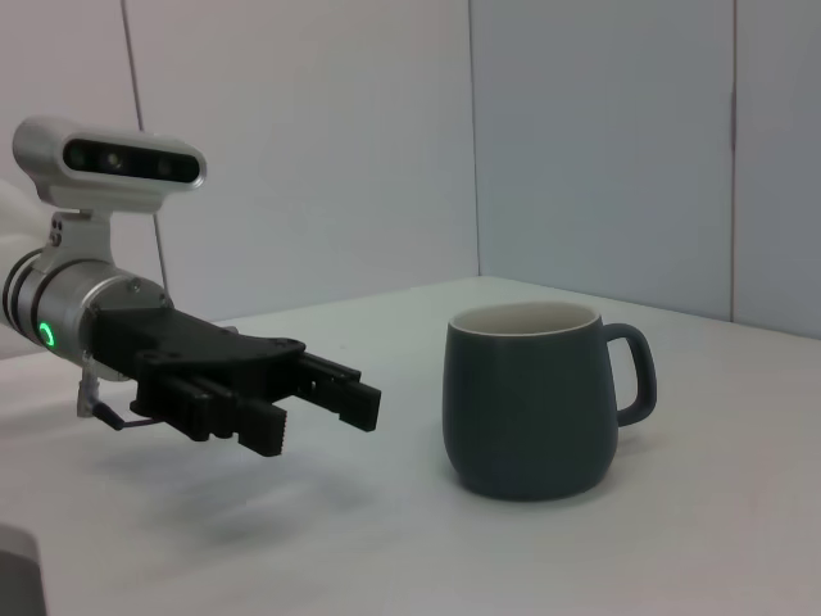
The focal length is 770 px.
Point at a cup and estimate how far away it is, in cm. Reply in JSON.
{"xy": [531, 417], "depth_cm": 38.7}
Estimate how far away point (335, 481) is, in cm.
43.7
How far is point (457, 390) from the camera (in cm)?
40.9
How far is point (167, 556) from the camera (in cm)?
37.0
